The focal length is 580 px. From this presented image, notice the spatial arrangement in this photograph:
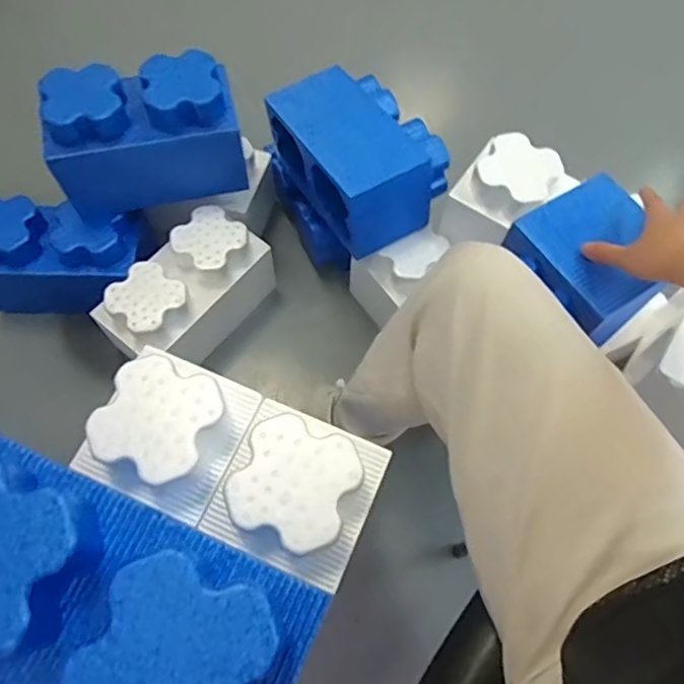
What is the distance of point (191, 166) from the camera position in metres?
0.99

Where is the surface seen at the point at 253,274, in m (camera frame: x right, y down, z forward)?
(-0.184, -0.140, 1.206)

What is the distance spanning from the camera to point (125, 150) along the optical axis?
0.91 m

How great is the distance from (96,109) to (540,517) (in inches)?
31.57

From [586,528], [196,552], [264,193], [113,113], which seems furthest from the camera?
[264,193]

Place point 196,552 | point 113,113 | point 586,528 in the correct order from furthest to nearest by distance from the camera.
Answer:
1. point 113,113
2. point 586,528
3. point 196,552

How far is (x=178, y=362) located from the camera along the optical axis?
24.86 inches

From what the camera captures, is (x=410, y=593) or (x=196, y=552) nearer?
(x=196, y=552)

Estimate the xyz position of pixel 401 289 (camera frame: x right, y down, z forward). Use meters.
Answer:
(0.103, -0.091, 1.012)

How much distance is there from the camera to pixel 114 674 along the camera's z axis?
353 mm

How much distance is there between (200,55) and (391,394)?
604 mm

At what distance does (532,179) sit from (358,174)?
26.6cm

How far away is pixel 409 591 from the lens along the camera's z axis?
926 millimetres

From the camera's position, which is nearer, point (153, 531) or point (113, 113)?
point (153, 531)

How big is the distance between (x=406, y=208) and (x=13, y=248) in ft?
2.22

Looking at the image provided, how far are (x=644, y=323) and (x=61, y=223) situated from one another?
103.3cm

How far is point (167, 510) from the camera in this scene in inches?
22.75

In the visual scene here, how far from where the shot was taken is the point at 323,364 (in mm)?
1095

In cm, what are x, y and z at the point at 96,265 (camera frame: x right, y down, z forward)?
(-42.6, -13.3, 101.2)

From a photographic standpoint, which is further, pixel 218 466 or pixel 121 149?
pixel 121 149

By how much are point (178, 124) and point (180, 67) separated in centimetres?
8.6

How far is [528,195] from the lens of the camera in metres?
0.88

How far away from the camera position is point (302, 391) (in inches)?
42.42
